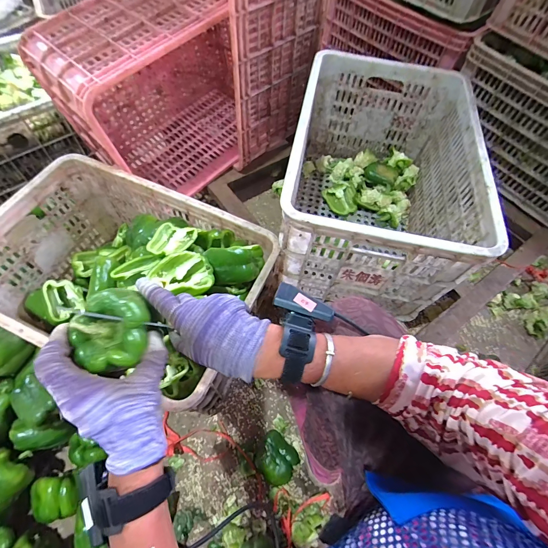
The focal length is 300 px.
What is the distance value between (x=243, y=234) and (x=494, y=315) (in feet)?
2.508

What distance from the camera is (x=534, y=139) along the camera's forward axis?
0.820 meters

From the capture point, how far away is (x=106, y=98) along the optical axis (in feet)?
2.683

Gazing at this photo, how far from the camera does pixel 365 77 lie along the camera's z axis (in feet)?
2.451

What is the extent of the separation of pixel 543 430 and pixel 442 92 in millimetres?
808

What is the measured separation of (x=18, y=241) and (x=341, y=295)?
2.304ft

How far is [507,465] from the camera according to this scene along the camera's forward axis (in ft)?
0.750

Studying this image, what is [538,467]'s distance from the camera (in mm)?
204

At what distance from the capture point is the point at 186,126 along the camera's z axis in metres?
0.969

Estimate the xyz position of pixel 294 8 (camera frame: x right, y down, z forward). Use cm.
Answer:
(4.5, -59.1, 67.4)

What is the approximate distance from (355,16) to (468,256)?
0.995 m

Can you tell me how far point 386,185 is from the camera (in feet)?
2.714

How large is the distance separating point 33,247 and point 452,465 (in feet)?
2.766

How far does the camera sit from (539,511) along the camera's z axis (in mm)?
200

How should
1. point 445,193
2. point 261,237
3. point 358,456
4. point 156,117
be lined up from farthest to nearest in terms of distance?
point 156,117 > point 445,193 > point 261,237 > point 358,456

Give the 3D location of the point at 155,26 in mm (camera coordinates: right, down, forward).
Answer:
(-240, -498, 611)

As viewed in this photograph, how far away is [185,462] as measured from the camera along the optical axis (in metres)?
0.653

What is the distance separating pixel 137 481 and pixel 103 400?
0.077 meters

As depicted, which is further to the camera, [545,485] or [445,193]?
[445,193]

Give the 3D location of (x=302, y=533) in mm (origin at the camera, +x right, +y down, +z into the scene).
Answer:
(54, 499, 581)

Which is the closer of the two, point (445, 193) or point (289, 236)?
point (289, 236)

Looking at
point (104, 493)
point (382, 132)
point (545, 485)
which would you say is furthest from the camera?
point (382, 132)

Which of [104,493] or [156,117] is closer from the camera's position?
[104,493]
